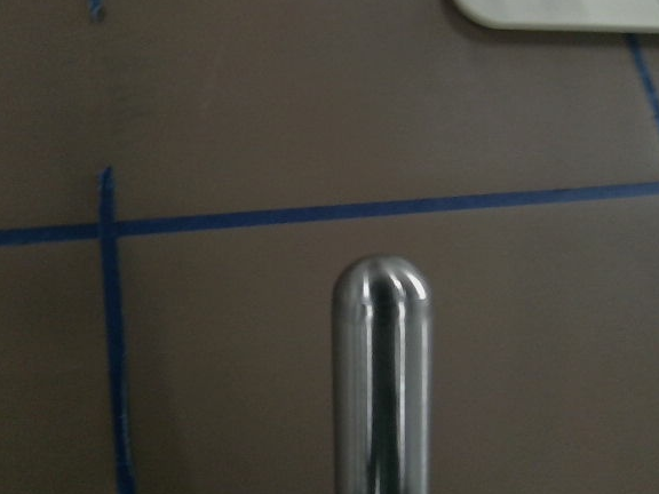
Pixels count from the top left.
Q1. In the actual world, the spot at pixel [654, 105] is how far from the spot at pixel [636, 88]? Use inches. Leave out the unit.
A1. 0.7

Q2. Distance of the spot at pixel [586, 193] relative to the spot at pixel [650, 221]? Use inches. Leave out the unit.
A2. 2.0

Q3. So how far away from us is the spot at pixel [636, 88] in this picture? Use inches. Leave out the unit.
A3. 15.5

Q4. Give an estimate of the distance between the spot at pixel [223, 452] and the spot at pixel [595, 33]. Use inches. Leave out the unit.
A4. 15.6

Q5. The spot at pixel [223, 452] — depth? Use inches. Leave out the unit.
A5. 11.9

